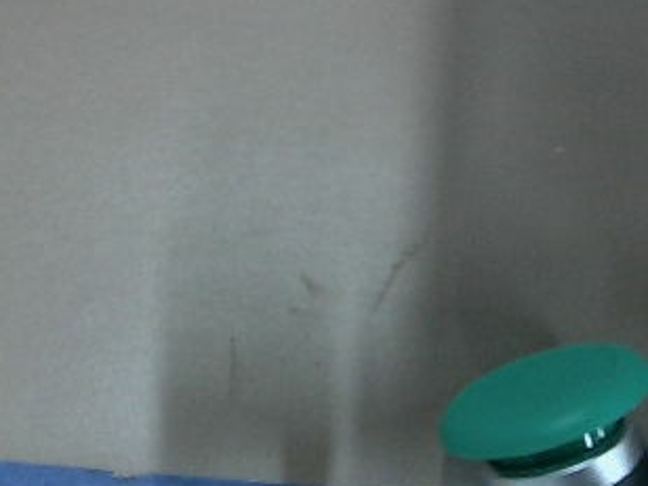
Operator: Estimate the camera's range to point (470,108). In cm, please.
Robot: Approx. 18.6 cm
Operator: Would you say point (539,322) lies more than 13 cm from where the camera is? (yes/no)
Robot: Yes
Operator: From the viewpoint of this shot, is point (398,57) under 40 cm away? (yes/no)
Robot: Yes
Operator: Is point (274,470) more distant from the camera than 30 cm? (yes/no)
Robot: No
